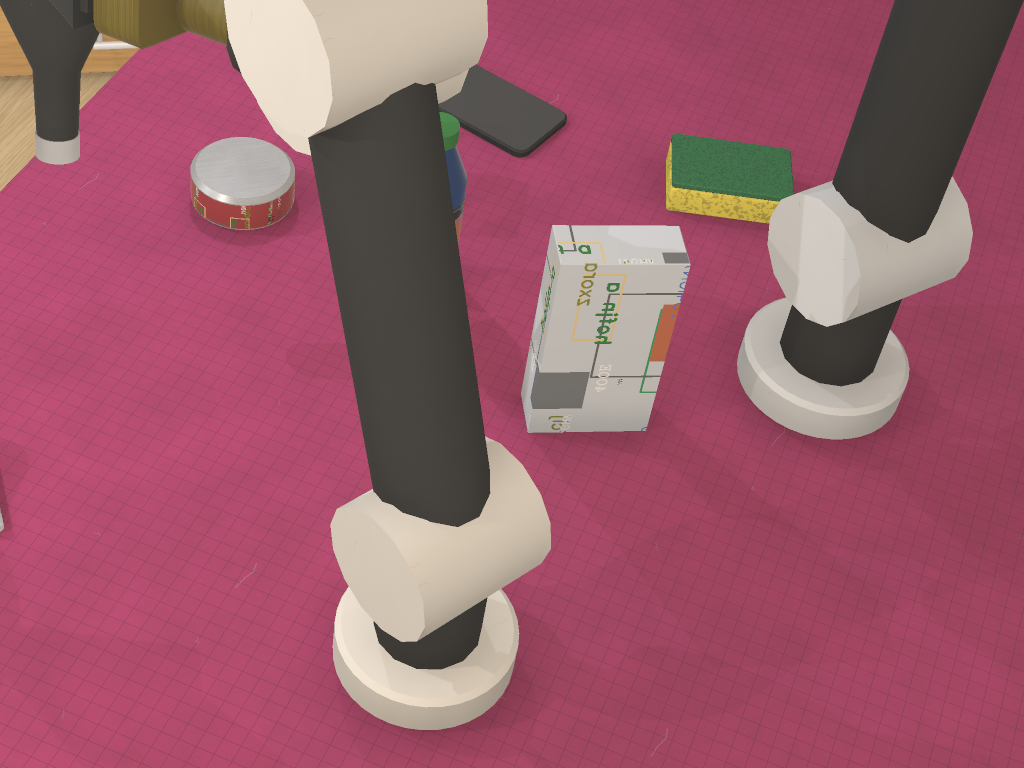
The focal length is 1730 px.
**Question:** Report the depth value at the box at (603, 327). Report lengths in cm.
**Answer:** 123 centimetres

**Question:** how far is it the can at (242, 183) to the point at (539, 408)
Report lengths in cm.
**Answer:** 32 centimetres

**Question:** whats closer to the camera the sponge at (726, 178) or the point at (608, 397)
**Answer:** the point at (608, 397)

